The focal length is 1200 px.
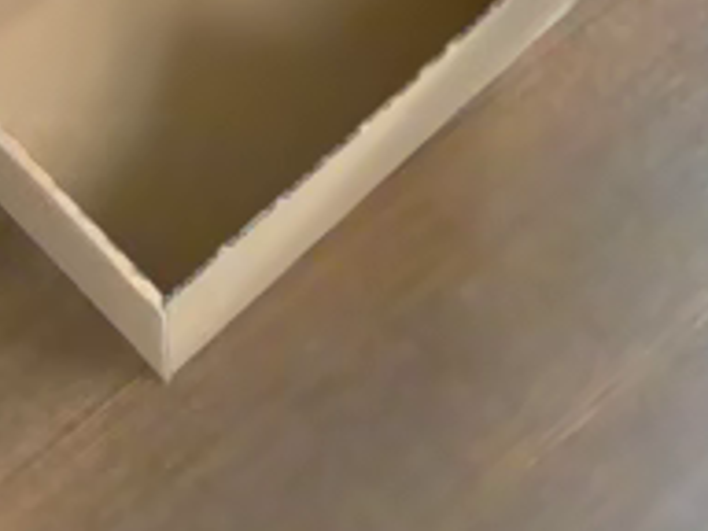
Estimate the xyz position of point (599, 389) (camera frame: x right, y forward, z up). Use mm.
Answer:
(80, 405, -41)

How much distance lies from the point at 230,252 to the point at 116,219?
101 millimetres

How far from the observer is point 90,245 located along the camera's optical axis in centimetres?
30.8

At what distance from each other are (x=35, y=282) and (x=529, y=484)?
17.5 cm

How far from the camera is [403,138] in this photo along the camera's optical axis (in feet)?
1.227

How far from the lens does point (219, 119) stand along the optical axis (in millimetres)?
410

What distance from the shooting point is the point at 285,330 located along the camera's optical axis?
396 millimetres

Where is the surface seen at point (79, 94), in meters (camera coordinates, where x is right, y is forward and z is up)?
(-0.095, 0.406, 0.059)

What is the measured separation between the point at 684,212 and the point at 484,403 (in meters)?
0.098

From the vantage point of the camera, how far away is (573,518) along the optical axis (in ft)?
1.290

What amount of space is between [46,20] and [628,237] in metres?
0.214

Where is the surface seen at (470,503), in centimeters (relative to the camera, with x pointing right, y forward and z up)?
(3.6, 39.0, -7.7)

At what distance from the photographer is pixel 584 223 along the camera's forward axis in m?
0.419

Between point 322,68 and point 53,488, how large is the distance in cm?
17.0

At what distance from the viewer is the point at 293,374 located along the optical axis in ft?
1.288

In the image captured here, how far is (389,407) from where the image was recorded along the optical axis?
394mm

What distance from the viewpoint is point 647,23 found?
44.0 cm
